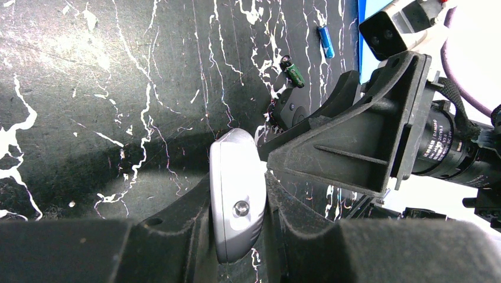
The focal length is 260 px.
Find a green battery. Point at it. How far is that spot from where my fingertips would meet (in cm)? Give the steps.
Where the fingertips would meet: at (241, 174), depth ≈ 14.9 cm
Green battery: at (289, 68), depth ≈ 26.3 cm
Forward = object depth − fingertip depth = 26.3 − 14.9 = 11.4 cm
Right of the fingertips ≈ 4.8 cm
Down from the fingertips ≈ -9.6 cm
Distance = √(forward² + right² + down²) = √(11.4² + 4.8² + (-9.6)²) = 15.7 cm
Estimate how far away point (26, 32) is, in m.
0.118
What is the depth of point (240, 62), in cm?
22.0
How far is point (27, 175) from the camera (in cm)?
12.5
